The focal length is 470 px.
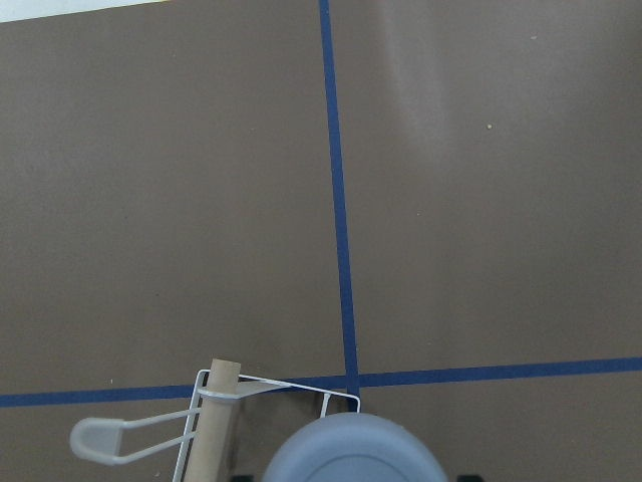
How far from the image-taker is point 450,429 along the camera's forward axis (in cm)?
35.5

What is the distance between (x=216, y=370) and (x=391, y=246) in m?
0.219

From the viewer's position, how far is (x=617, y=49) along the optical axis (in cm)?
42.1

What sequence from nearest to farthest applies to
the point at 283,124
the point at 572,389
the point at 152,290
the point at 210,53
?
1. the point at 572,389
2. the point at 152,290
3. the point at 283,124
4. the point at 210,53

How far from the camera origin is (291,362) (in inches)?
14.97

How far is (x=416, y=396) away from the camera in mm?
364

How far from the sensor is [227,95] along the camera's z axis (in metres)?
0.450

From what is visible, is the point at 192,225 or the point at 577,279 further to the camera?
the point at 192,225

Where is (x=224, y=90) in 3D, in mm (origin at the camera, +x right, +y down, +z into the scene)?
(-94, -148, 452)

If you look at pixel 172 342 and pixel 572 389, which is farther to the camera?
pixel 172 342

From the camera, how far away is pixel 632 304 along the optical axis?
0.365 m

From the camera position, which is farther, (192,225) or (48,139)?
(48,139)

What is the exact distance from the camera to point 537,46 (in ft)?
1.411

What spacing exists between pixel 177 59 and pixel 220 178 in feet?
0.459

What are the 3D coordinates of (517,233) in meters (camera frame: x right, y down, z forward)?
(0.163, -0.008, 0.388)

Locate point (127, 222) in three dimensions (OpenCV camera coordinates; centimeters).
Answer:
(-17.7, -1.9, 42.6)

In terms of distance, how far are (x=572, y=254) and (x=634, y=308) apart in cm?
6.1

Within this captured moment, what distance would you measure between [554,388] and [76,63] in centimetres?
53.6

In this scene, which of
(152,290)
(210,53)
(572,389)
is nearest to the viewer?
(572,389)

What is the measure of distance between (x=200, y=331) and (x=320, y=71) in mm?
265

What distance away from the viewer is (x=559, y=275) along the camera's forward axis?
376mm

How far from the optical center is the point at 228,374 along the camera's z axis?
0.213 meters

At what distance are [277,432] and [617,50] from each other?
447 millimetres
